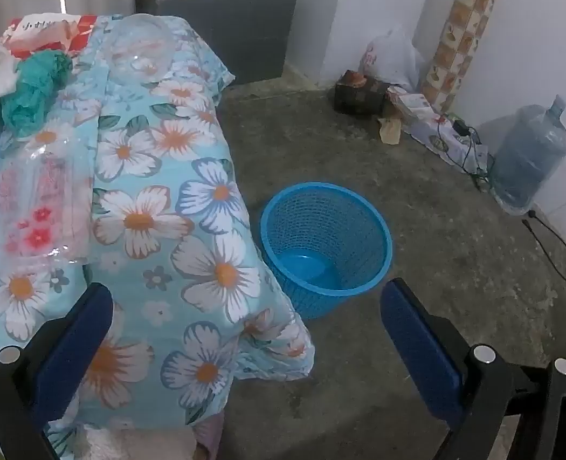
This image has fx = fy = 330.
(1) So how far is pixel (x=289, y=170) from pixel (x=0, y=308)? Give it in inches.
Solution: 36.1 inches.
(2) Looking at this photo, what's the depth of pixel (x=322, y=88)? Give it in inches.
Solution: 54.2 inches.
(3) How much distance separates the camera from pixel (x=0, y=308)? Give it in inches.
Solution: 5.9 inches.
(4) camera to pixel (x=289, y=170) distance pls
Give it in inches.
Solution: 39.9 inches.
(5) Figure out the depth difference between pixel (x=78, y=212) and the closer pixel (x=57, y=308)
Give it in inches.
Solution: 1.7 inches.
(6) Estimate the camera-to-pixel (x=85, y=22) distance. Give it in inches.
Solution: 14.5 inches.
